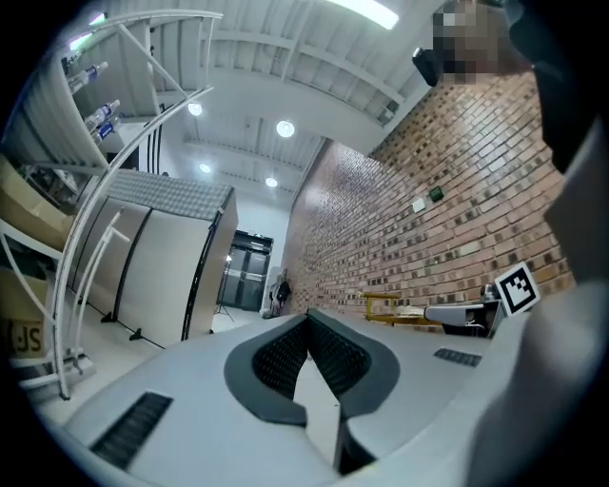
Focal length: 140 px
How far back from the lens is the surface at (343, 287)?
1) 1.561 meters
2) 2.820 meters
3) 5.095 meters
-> 1) 1.561 meters
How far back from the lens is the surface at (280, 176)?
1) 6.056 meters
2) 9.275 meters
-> 1) 6.056 meters
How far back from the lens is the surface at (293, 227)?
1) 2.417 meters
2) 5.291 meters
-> 2) 5.291 meters
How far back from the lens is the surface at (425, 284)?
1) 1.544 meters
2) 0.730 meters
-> 2) 0.730 meters
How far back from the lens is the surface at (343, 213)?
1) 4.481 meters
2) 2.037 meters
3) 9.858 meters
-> 2) 2.037 meters
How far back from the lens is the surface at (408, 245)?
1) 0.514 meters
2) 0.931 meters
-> 2) 0.931 meters
